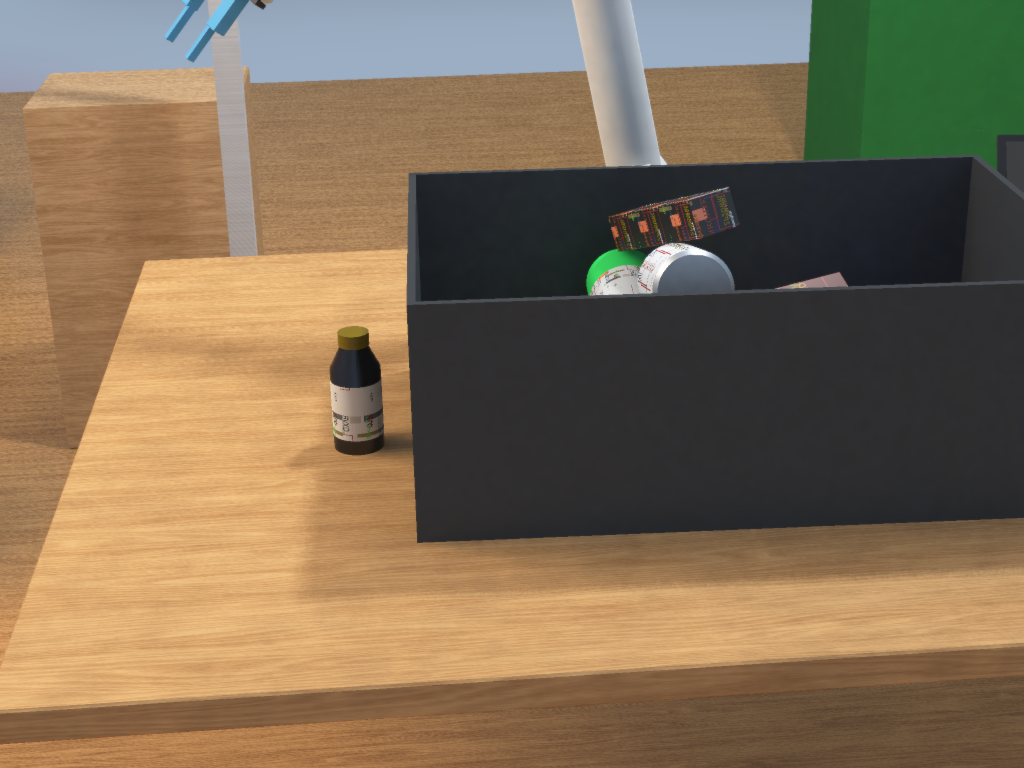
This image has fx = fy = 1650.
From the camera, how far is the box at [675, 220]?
About 1.56 meters.
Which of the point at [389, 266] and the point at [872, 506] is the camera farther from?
The point at [389, 266].
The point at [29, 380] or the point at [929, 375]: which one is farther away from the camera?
The point at [29, 380].
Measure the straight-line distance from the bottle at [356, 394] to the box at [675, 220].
About 0.34 meters.
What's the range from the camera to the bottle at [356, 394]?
About 1.57 meters.
